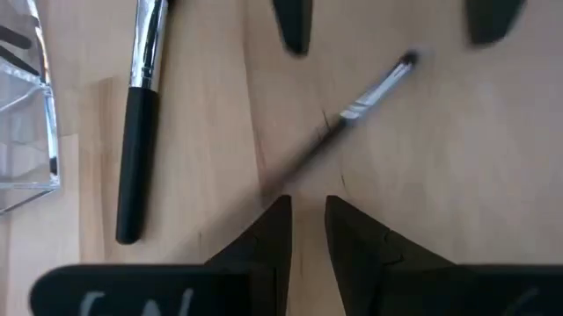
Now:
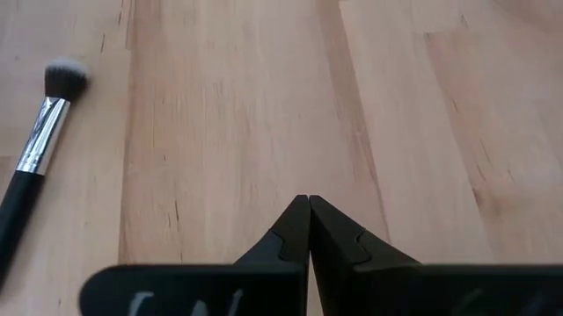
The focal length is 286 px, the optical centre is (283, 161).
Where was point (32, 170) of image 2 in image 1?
[144, 86]
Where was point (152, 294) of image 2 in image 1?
on the gripper
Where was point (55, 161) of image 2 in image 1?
[164, 75]
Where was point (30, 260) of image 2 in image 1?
[159, 189]
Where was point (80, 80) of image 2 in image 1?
out of view
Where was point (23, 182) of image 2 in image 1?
[137, 99]
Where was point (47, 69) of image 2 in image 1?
out of view
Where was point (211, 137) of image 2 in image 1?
[360, 21]
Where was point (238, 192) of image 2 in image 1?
[412, 89]
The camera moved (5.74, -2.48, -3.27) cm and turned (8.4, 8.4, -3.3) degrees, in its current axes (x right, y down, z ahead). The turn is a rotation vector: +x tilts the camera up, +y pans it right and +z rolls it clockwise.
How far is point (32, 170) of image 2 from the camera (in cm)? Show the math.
Same point in image 1: (144, 86)
Lens distortion: small
Corrected for the turn = (144, 86) rotated by (-8.4, -8.4, 3.3) degrees = (97, 116)
Parallax in x = 97 - 32 = 65 px
Pixels from centre = 97 - 283 = -186 px
Depth = (focal length * move right - pixels from centre * move ahead) / parallax = (286 * 5.74 - (-186) * (-3.27)) / 65 = (1641.64 - 608.22) / 65 = 1033.42 / 65 = 15.9 cm
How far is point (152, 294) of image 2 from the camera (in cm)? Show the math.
Same point in image 1: it moves with the camera, so can't triangulate
Estimated depth: about 3.5 cm
